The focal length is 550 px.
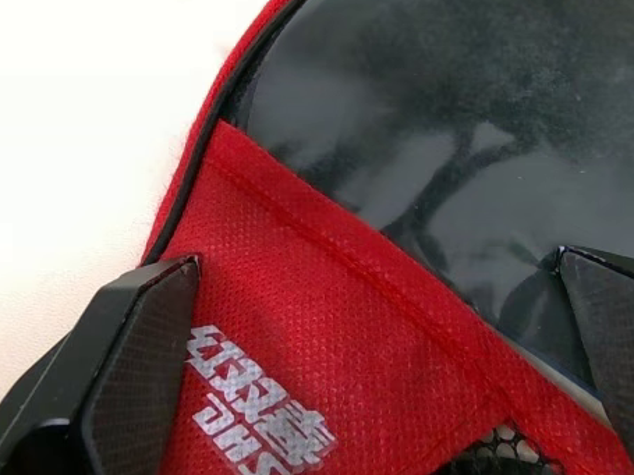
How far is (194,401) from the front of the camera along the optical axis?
0.094 metres

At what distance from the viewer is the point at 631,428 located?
7.6 cm

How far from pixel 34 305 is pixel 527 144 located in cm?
11.0

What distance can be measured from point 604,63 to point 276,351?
0.291 ft

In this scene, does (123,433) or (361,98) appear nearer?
(123,433)

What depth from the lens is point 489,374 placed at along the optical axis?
9.3cm

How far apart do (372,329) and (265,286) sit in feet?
0.071

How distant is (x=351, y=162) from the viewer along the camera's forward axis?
0.352 ft

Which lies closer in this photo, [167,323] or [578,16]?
[167,323]

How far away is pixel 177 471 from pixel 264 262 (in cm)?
3.9

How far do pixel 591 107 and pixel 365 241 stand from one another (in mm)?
53

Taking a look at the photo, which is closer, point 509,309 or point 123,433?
point 123,433

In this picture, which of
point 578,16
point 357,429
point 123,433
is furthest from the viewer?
point 578,16

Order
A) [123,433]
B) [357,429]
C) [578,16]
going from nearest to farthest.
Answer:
[123,433]
[357,429]
[578,16]

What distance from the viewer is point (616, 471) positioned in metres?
0.081

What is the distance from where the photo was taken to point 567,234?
3.89 inches

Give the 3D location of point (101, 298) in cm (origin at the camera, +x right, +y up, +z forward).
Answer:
(-3.0, -0.8, 7.6)

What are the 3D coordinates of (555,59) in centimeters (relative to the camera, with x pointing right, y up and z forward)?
(5.0, 3.7, 11.3)

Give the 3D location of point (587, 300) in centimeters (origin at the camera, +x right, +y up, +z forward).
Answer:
(4.3, -1.0, 8.7)

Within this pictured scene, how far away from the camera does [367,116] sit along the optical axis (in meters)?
0.110

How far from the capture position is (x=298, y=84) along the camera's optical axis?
11.5cm

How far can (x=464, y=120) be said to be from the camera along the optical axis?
108 mm
